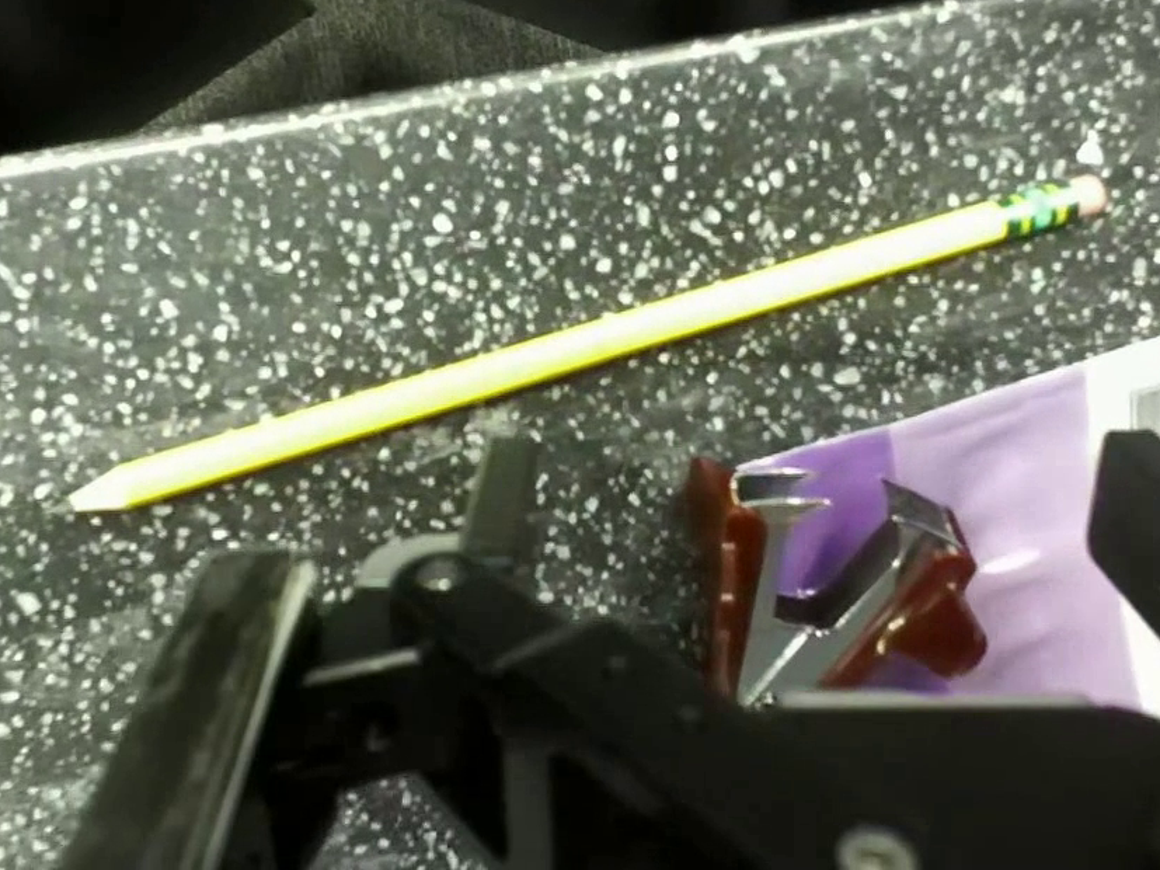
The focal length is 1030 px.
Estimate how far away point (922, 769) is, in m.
0.084
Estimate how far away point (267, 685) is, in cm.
9.2
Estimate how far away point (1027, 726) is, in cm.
9.3
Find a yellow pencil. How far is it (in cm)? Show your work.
Pixel: (581, 343)
Edges: (70, 503), (1105, 188)
Apparent size = sqrt((1105 - 70)^2 + (503 - 188)^2) = 1082 px
True size ≈ 19.1 cm
Distance = focal length * true size / apparent size = 1030 * 19.1 / 1082 = 18.2 cm
